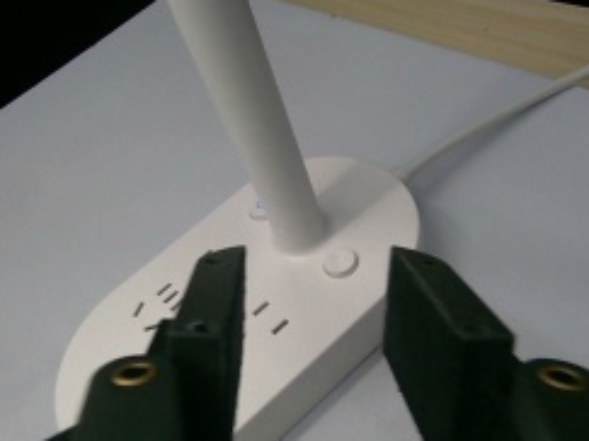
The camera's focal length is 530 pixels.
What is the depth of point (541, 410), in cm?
6.3
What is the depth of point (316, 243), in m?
0.23
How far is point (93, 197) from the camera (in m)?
0.35
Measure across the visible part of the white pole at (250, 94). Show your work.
True span ≈ 2.0 cm
Opposite edges: (220, 109), (275, 84)
Span in the image = sqrt((275 - 220)^2 + (109 - 84)^2) = 60 px
